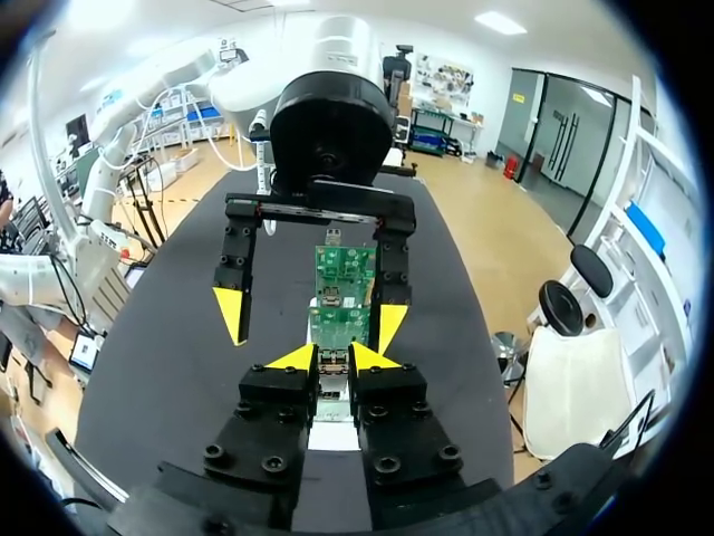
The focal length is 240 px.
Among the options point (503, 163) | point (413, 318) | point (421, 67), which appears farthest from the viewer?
point (503, 163)

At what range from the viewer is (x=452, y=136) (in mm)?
3502

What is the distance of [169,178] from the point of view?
2354 mm

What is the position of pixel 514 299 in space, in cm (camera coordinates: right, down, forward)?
(126.7, 28.8, 137.5)

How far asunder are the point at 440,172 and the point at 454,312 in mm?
3046

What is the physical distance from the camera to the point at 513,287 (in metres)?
1.461

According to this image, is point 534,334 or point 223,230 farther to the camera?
point 534,334

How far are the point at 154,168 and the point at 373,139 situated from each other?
374.0 cm

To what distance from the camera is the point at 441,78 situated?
284.7cm

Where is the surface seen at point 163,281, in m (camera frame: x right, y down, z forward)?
(-0.352, 0.042, 0.365)

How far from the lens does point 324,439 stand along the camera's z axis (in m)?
0.213

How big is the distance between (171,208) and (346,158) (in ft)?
8.641

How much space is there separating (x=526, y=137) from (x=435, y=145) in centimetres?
189.6

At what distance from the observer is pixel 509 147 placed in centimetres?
335.5

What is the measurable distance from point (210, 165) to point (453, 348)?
348.7 cm

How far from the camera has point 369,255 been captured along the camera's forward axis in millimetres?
247

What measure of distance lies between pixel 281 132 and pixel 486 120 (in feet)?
16.419

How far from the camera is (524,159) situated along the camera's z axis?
3006mm

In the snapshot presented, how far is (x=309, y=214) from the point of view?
0.529 feet

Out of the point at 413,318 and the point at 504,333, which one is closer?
the point at 413,318

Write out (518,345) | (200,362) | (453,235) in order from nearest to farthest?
1. (200,362)
2. (518,345)
3. (453,235)

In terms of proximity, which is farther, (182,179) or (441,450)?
(182,179)

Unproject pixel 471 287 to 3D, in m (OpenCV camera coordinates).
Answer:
(0.250, 0.052, 0.407)
